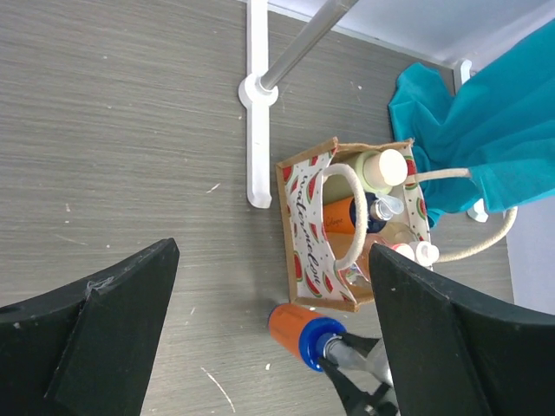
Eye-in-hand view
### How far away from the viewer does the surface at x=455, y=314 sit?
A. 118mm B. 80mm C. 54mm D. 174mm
B. 80mm

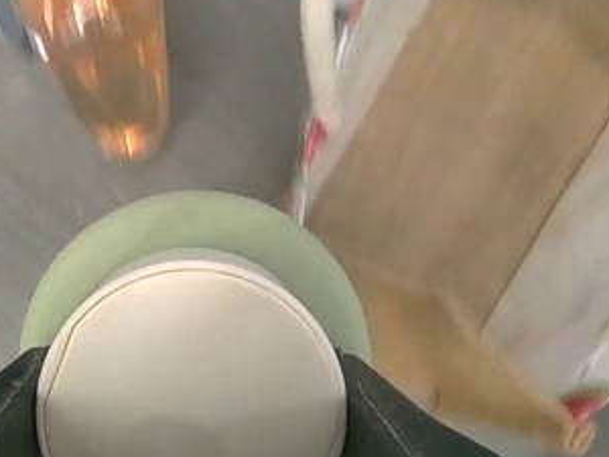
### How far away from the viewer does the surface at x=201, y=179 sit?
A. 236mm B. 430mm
B. 430mm

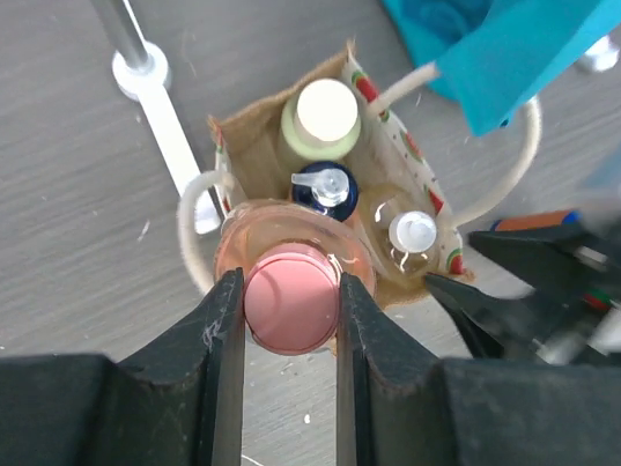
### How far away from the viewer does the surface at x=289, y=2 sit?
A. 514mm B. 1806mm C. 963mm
A. 514mm

